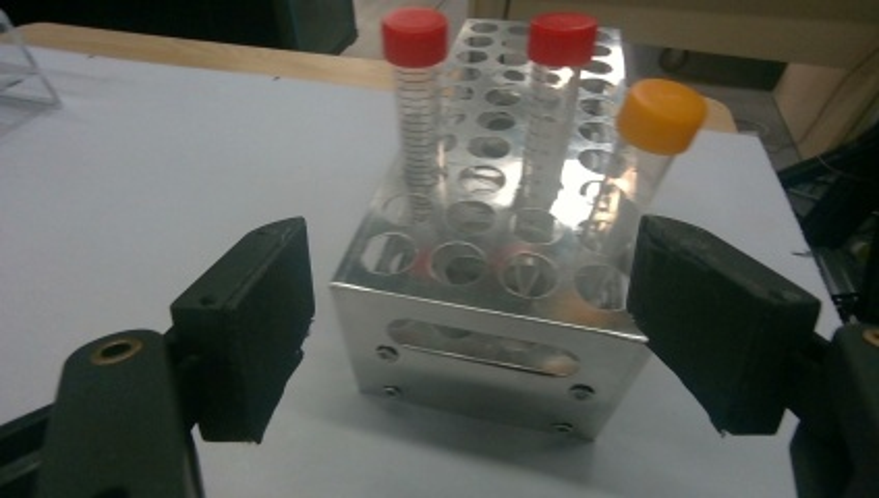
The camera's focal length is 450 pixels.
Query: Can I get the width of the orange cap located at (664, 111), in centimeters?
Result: 2.0 centimeters, roughly.
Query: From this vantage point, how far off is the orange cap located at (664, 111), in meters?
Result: 0.114 meters.
